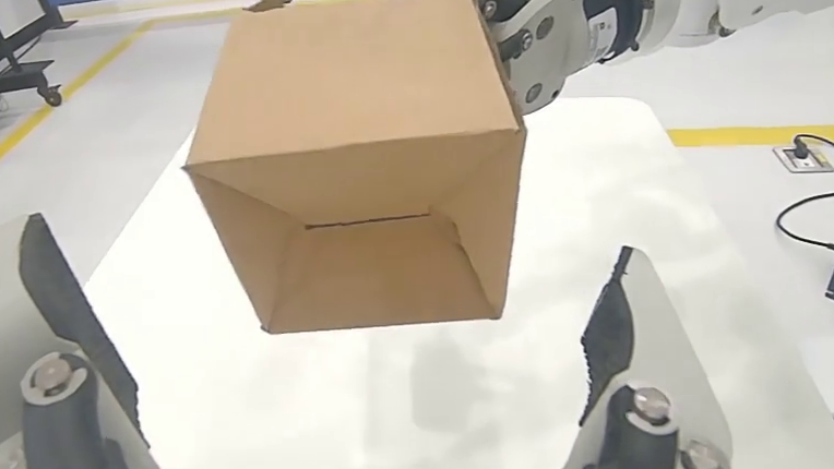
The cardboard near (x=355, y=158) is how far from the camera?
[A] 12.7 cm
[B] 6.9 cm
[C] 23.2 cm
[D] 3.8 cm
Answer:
[A] 12.7 cm
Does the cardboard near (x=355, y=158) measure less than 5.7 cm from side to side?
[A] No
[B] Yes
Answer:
[A] No
